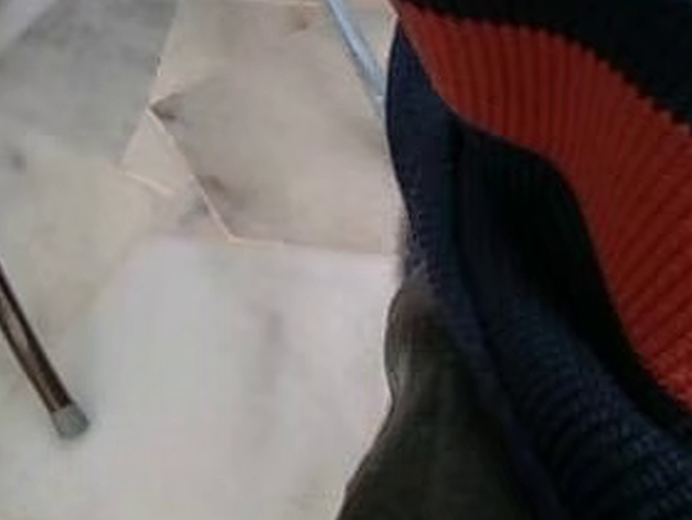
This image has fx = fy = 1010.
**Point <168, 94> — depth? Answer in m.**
About 1.064 m from the camera.

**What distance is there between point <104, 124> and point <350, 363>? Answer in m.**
It comes to 0.388 m.

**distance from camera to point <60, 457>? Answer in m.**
It's roughly 0.877 m from the lens.

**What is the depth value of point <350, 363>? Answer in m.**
Estimated at 0.859 m.

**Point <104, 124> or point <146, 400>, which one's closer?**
It's point <146, 400>.

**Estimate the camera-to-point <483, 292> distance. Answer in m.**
Its depth is about 0.063 m.

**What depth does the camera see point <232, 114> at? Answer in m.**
Approximately 1.031 m.

